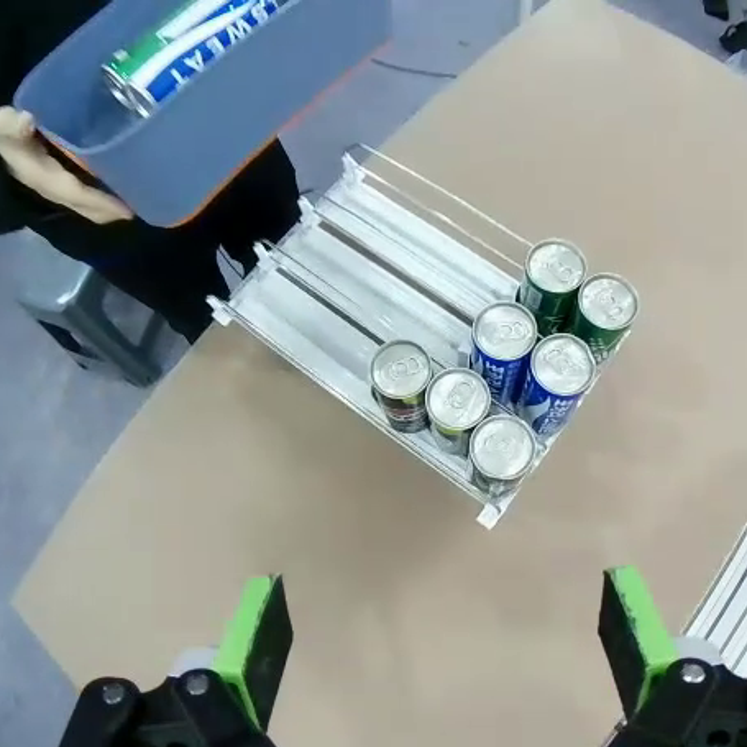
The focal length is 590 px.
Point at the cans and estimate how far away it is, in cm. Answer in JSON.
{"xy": [508, 366], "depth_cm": 46.8}
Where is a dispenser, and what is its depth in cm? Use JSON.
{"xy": [348, 271], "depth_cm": 63.2}
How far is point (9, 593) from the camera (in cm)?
135.7
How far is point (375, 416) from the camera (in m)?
0.59
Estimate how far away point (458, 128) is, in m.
0.69
